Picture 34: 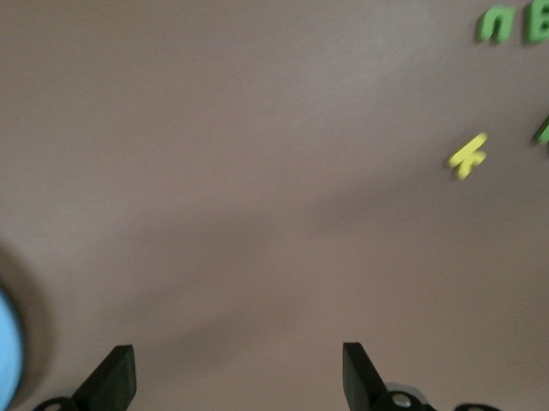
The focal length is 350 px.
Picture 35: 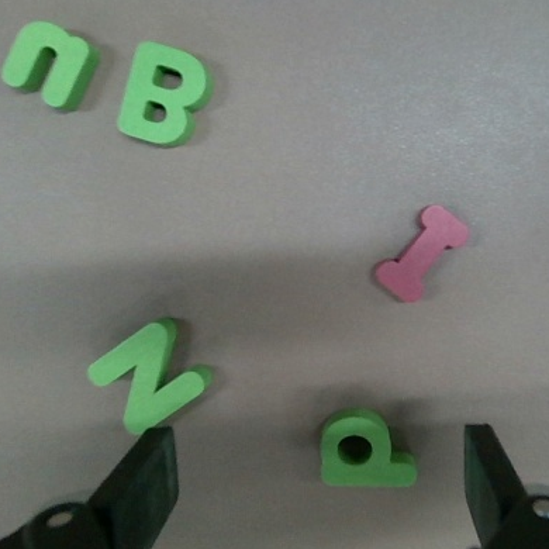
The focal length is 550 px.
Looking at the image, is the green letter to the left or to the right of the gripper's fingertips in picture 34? right
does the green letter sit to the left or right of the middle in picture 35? left
